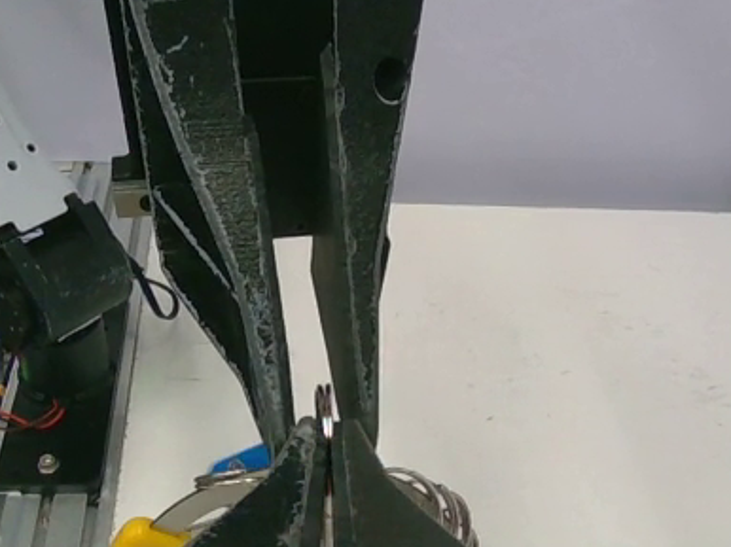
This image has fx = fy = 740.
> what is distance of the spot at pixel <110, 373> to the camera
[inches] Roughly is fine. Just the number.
21
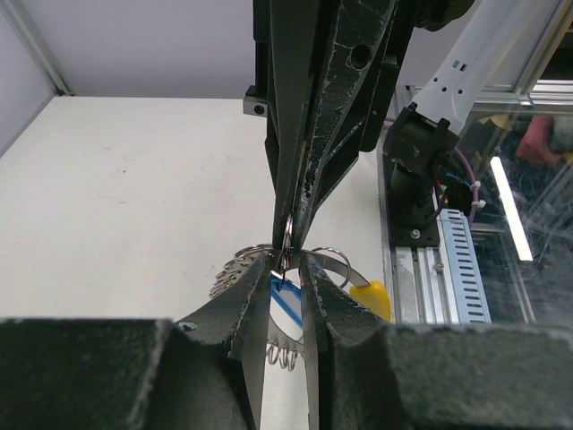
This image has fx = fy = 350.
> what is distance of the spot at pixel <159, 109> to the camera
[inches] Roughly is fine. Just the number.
29
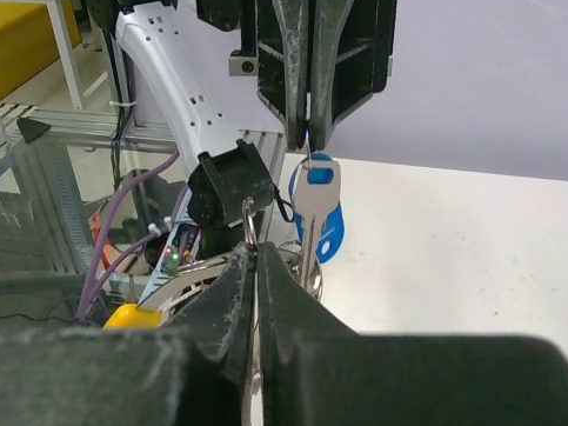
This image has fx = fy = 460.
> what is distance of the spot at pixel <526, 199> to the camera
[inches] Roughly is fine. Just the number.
27
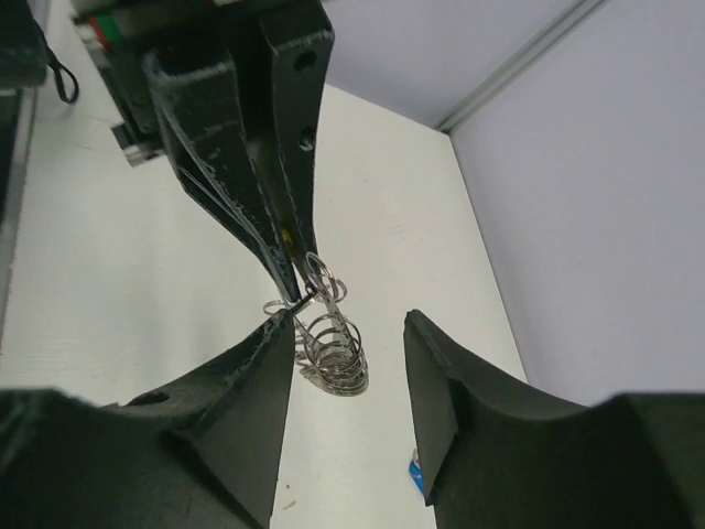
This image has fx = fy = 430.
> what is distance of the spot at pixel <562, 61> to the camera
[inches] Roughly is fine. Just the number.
30
